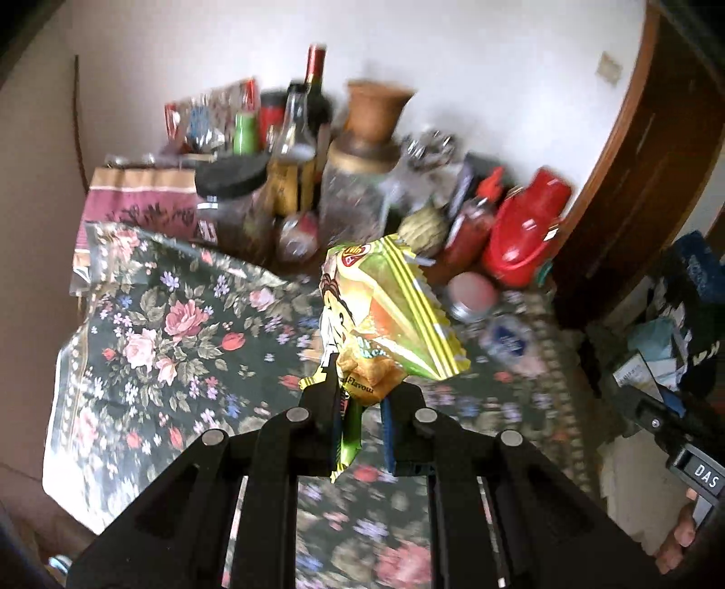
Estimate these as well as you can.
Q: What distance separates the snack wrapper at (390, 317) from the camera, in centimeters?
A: 8.2cm
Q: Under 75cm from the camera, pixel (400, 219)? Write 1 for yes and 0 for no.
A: 1
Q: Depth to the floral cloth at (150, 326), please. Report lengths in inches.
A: 11.1in
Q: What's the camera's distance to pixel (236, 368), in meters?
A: 0.281m
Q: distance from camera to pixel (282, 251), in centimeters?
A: 37.5cm
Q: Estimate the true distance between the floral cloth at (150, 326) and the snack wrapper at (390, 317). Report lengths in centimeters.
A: 35.0cm
